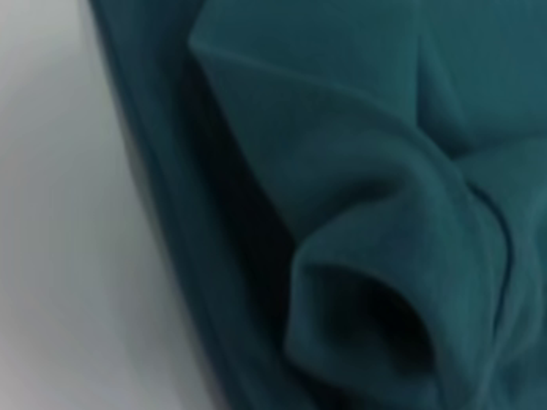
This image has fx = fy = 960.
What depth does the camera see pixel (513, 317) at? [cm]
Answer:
Roughly 16.9 cm.
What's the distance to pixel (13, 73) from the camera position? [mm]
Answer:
Roughly 207 mm.
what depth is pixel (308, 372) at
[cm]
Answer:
Roughly 20.0 cm.
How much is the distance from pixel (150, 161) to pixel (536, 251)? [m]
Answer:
Roughly 0.086 m.
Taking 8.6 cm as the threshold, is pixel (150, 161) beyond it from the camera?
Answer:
Yes.
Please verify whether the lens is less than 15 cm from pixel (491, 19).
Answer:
No.
